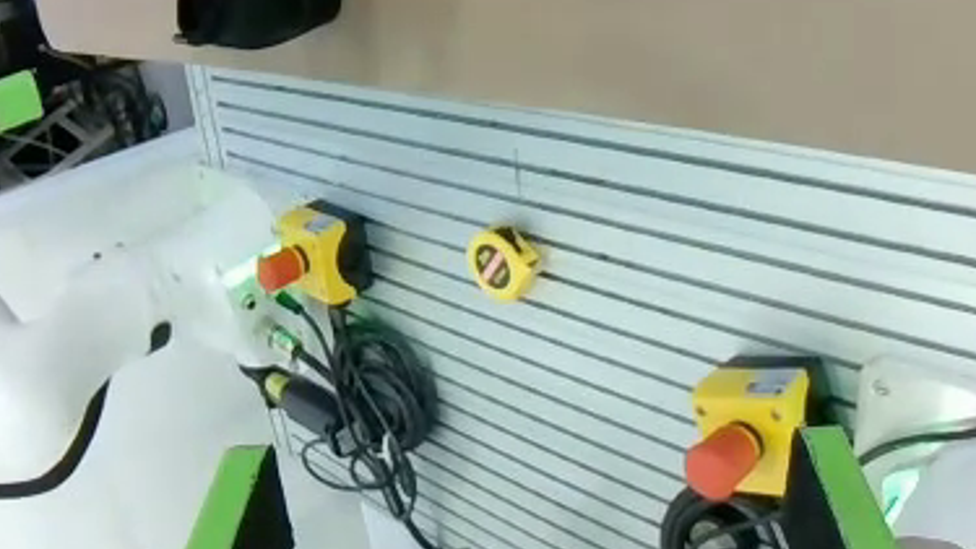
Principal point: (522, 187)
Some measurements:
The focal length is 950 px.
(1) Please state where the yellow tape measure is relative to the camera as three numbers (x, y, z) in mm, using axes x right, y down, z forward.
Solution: [-10, 58, 752]
